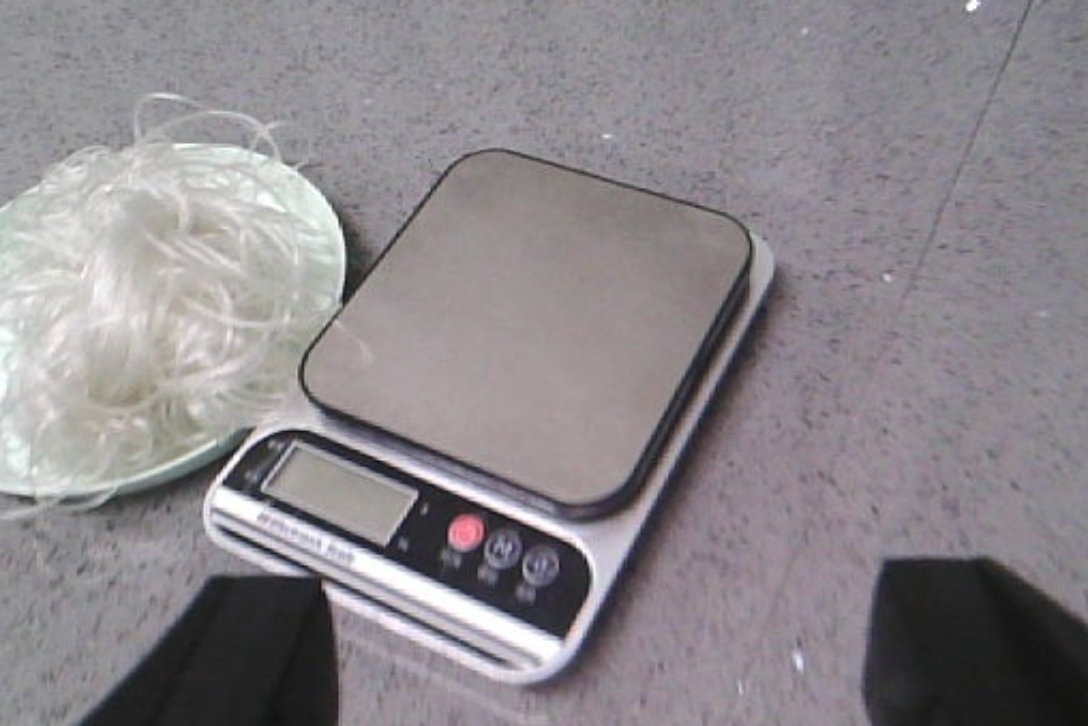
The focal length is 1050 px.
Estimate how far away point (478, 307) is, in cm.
40.0
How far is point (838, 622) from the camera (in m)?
0.352
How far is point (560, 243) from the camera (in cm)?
41.5
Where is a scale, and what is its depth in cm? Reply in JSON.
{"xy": [476, 442], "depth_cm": 36.5}
